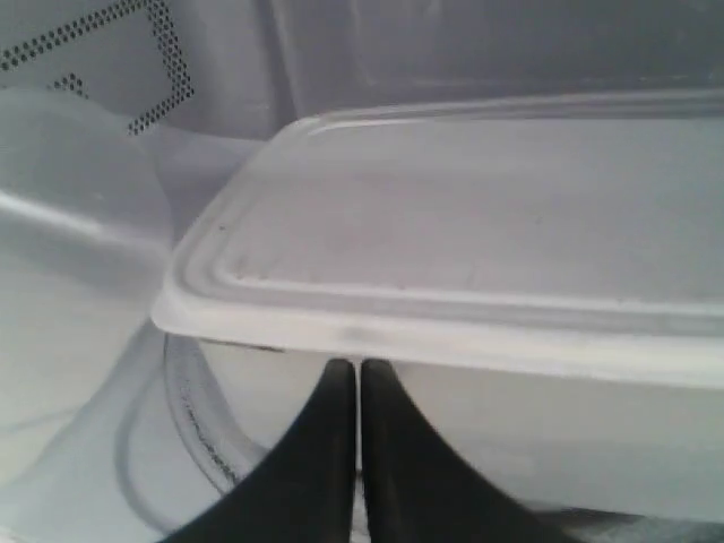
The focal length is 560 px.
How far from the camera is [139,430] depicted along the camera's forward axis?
0.197 meters

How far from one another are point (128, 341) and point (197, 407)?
0.052m

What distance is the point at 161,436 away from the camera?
0.636ft

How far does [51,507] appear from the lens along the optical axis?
0.582ft

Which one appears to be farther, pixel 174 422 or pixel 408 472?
pixel 174 422

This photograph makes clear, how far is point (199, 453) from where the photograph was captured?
0.609 ft

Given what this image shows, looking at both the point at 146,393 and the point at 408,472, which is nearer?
the point at 408,472

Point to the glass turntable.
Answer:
(170,419)

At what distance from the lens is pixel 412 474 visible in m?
0.074

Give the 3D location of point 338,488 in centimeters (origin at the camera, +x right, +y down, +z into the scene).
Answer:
(-0.3, 3.0, 7.0)

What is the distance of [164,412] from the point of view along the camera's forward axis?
0.201 m

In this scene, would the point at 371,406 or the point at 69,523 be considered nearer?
the point at 371,406

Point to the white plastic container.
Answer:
(476, 225)

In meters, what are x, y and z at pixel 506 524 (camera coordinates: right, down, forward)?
(0.016, 0.031, 0.062)

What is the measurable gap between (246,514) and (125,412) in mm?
160

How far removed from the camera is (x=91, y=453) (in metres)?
0.192

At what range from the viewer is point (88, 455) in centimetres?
19.1

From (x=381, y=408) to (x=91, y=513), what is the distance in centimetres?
13.2

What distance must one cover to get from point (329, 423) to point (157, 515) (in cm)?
11.5
